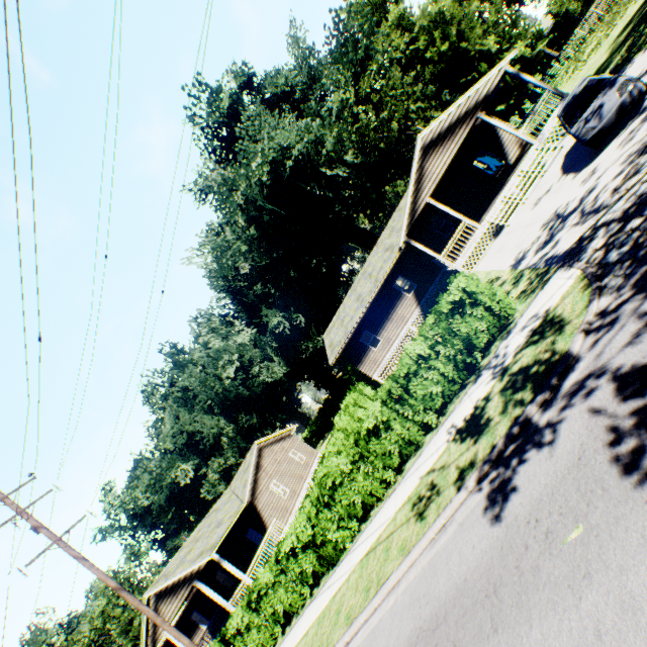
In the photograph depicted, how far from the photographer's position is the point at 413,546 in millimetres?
7531

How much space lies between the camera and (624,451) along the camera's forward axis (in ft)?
13.9

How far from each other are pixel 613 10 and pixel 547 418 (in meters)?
37.4

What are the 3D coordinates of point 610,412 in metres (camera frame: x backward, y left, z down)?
(-4.77, -4.23, 1.32)

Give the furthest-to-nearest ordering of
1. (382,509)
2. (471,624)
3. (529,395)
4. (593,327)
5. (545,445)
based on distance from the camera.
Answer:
1. (382,509)
2. (529,395)
3. (593,327)
4. (545,445)
5. (471,624)

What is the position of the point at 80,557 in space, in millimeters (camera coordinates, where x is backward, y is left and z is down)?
(-11258, 8461, 8144)

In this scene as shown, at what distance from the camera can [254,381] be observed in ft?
185

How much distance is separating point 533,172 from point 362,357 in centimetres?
1621

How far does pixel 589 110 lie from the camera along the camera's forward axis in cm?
1090

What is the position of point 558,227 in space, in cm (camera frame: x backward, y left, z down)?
(-1064, -773, -314)

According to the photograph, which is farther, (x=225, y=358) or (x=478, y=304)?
(x=225, y=358)

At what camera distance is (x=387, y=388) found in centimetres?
1083

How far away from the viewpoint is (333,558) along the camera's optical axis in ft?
42.4

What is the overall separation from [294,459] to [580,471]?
28.7m

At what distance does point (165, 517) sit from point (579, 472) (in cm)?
8993

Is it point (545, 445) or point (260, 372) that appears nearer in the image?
point (545, 445)

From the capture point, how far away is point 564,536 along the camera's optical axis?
433 centimetres

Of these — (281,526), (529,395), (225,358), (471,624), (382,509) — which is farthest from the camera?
(225,358)

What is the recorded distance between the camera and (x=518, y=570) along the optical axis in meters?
4.70

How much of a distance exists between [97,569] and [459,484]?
12562 mm

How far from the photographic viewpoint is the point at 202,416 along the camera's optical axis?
61.2 m

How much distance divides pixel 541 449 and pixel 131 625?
64.7 meters

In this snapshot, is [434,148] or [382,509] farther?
[434,148]
